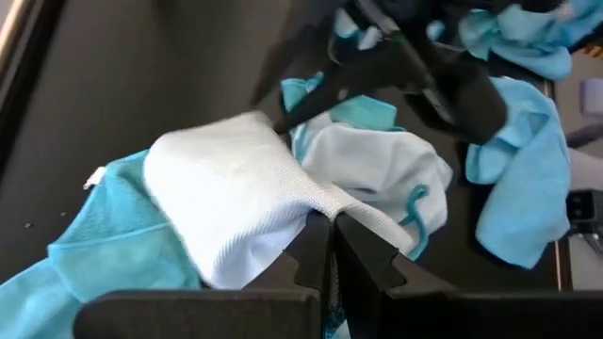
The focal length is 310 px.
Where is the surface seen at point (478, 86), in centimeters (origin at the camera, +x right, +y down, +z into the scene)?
(8.7, -4.3, 15.2)

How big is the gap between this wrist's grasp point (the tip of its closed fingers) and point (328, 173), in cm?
22.6

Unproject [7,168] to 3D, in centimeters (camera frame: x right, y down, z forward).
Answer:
(-31.6, -0.5, 32.2)

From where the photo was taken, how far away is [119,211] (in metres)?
0.320

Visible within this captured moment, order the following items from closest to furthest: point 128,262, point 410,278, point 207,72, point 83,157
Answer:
point 410,278, point 128,262, point 83,157, point 207,72

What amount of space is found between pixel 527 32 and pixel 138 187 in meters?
0.557

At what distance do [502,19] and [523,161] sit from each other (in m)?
0.212

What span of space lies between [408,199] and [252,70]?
25.4 cm

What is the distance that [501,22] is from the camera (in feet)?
1.449

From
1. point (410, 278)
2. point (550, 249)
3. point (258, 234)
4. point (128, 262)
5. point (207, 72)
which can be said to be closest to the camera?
point (410, 278)

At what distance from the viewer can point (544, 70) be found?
19.21 inches

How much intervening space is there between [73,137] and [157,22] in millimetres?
178

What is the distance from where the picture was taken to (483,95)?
0.153m

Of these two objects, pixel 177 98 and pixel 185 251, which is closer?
pixel 185 251

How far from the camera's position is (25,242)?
312mm

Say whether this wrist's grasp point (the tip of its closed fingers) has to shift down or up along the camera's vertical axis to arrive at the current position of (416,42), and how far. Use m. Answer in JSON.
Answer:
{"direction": "up", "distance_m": 0.084}

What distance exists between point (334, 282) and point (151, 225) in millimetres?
283

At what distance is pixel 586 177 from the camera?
69.6 cm

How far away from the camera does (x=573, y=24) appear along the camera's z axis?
0.441 m

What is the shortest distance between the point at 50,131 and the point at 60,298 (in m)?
0.182

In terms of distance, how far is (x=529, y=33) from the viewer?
0.438 meters

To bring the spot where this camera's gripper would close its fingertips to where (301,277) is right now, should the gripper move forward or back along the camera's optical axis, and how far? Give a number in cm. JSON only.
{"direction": "back", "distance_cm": 4.7}

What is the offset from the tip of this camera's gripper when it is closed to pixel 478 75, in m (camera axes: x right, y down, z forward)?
(0.076, -0.067, 0.041)

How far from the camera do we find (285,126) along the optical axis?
6.54 inches

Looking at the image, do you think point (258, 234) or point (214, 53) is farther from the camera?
point (214, 53)

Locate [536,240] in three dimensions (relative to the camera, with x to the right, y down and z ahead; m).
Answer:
(0.303, 0.088, 0.393)
